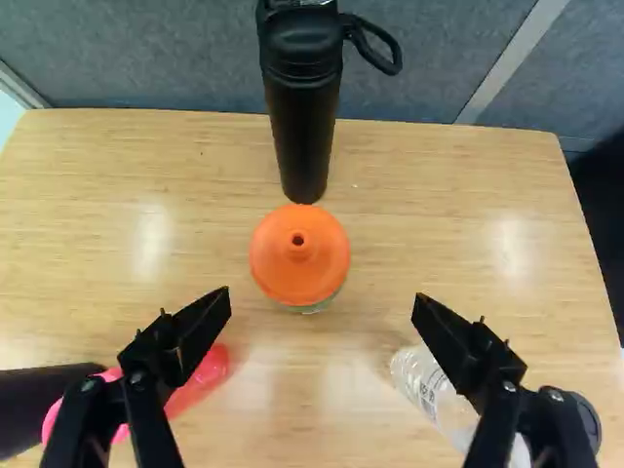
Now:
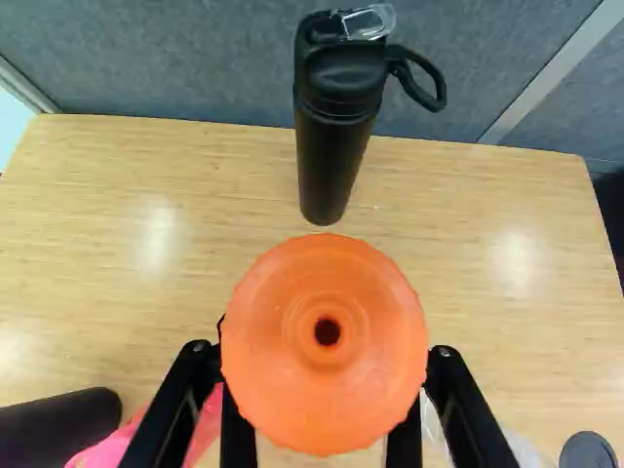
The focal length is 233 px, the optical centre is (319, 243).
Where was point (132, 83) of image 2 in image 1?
[117, 75]
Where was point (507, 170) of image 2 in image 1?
[482, 148]
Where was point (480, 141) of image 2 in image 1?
[456, 122]
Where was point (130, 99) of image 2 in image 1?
[116, 92]
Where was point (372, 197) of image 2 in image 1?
[353, 177]
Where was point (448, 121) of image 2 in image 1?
[424, 103]
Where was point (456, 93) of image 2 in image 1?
[428, 73]
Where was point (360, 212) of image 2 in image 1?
[343, 191]
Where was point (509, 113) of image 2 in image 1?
[480, 92]
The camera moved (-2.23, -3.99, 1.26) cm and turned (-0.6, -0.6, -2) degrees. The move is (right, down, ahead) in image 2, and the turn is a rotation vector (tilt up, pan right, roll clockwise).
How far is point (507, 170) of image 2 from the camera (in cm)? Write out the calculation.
In image 1: (482, 148)
Lens distortion: small
Corrected for the turn = (482, 148) rotated by (0.6, 0.6, 2) degrees = (490, 150)
Disparity in y = 150 - 170 = -20 px
Pixels from centre = 150 - 243 = -93 px
Depth = (focal length * move down - pixels from centre * move ahead) / disparity = (233 * (-3.99) - (-93) * 1.26) / (-20) = (-929.67 - (-117.18)) / (-20) = -812.49 / (-20) = 40.6 cm
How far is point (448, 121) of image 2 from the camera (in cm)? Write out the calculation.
In image 1: (424, 103)
Lens distortion: small
Corrected for the turn = (424, 103) rotated by (0.6, 0.6, 2) degrees = (433, 103)
Disparity in y = 103 - 121 = -18 px
Pixels from centre = 103 - 243 = -140 px
Depth = (focal length * move down - pixels from centre * move ahead) / disparity = (233 * (-3.99) - (-140) * 1.26) / (-18) = (-929.67 - (-176.4)) / (-18) = -753.27 / (-18) = 41.8 cm
